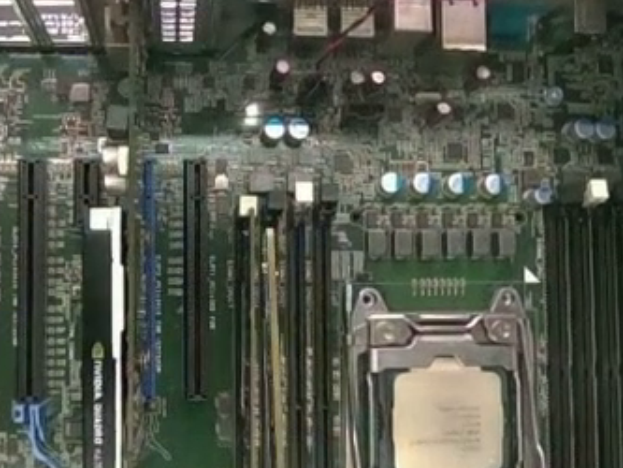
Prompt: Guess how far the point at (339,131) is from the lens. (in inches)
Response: 11.7 inches

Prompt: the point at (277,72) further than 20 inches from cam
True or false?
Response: false

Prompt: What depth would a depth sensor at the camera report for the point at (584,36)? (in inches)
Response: 11.7 inches

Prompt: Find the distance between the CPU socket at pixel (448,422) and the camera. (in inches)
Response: 11.3 inches

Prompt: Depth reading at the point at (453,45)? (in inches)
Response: 10.9 inches

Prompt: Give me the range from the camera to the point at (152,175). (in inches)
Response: 11.1 inches

